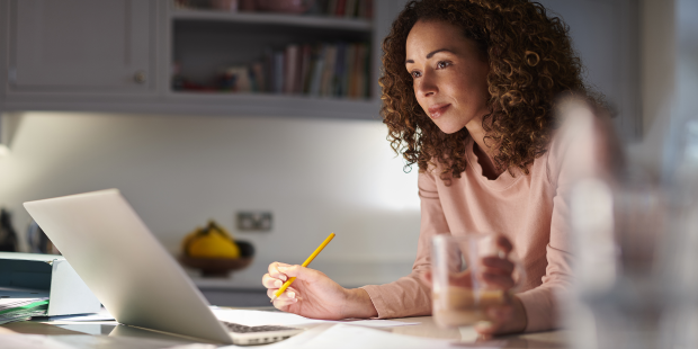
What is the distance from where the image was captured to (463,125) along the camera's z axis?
1191mm

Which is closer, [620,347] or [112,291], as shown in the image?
[620,347]

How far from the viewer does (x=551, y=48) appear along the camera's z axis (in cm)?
117

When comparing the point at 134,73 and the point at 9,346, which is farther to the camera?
the point at 134,73

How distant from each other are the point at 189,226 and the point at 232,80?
2.18 ft

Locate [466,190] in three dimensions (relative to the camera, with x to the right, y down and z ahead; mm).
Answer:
(234, 33, 1243)

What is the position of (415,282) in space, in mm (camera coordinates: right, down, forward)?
(104, 167, 964)

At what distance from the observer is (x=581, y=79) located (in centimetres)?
127

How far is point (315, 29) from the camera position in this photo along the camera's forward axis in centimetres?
269

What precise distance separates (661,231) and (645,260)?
0.02 m

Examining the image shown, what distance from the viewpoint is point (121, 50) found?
236 cm

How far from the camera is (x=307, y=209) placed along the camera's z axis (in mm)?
2781

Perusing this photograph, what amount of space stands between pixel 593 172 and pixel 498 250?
20cm

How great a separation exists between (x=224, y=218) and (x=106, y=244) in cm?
217

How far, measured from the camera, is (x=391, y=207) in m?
2.90

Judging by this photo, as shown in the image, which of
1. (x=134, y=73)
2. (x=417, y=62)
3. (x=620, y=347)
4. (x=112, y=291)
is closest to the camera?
(x=620, y=347)

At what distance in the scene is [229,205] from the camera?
2.71m

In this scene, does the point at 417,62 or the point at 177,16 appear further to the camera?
the point at 177,16

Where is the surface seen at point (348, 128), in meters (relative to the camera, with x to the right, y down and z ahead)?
(0.00, -0.21, 2.82)

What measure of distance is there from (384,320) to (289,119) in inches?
73.2

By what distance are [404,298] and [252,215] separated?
1874 mm

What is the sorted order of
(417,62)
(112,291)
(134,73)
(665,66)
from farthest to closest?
1. (665,66)
2. (134,73)
3. (417,62)
4. (112,291)

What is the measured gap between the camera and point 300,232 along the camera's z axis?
9.05ft
